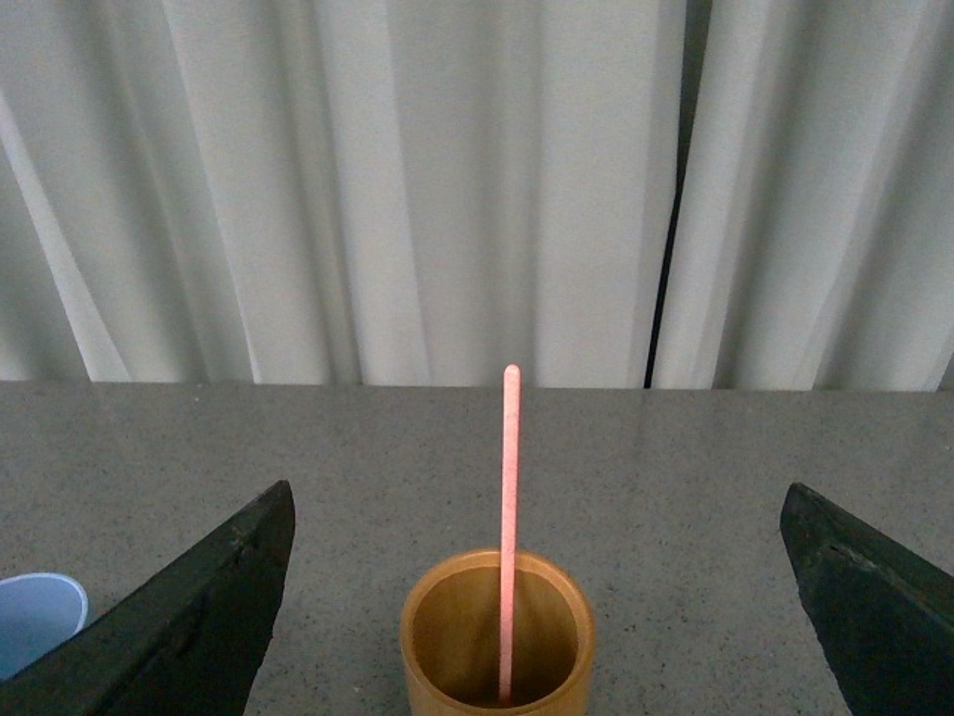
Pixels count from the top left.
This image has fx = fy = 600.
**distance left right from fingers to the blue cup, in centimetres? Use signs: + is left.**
+22.5

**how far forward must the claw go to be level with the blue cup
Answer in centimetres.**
11.8

